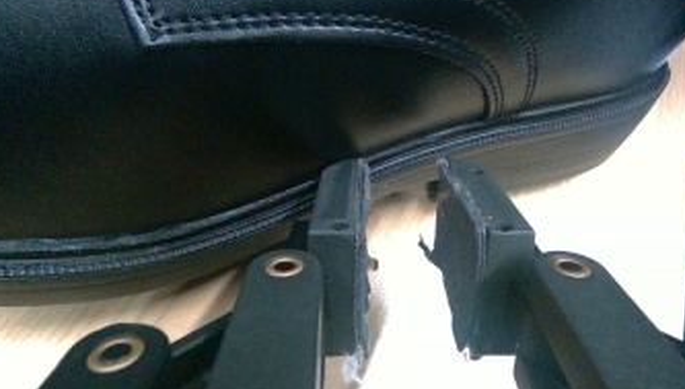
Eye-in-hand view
Let me know the depth of the stitched welt located at <500, 132>. Give it in cm. Use a full sentence.
The stitched welt located at <500, 132> is at a depth of 13.9 cm.
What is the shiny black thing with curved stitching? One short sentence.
It is a black shoe.
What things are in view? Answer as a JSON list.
["black shoe", "gripper", "light wood-look surface"]
So how far away from us is the surface at <40, 118> in this picture, in cm? Use a full sentence.
Relative to the camera, the surface at <40, 118> sits at a depth of 9.7 cm.
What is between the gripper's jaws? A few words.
Nothing, the jaws are open
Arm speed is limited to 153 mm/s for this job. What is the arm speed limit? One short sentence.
The arm speed limit is 153 mm/s.
For my depth test, please say which of the surface at <198, 79> and the surface at <552, 93> is the farther object. Use a full sentence.
Between the surface at <198, 79> and the surface at <552, 93>, the object deeper in the scene is the surface at <552, 93>.
